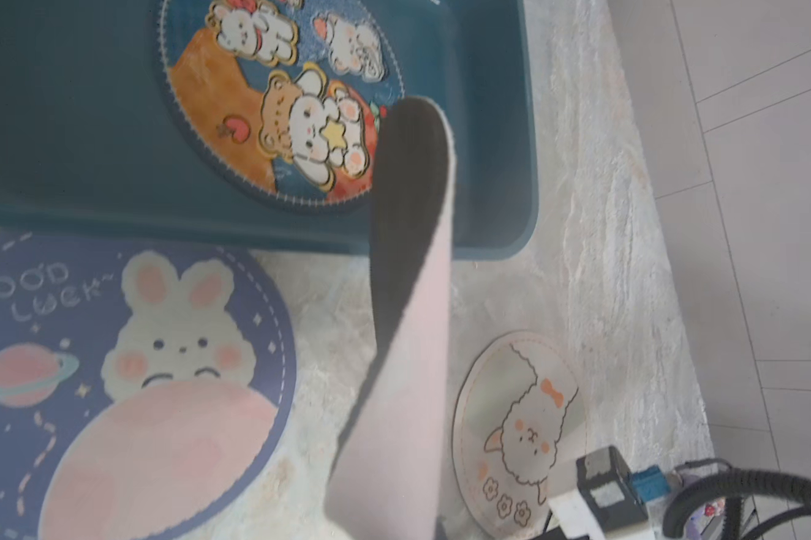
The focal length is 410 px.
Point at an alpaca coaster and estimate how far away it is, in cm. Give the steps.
Location: (519, 425)
Endpoints: (467, 509), (560, 353)
Apparent span = sqrt((560 - 467)^2 + (509 - 353)^2) = 182 px
Real span ≈ 16.2 cm
Depth = focal length * real span / apparent span = 410 * 16.2 / 182 = 36.5 cm
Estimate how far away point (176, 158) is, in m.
0.238
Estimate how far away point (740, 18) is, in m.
0.481
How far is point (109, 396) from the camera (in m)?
0.217
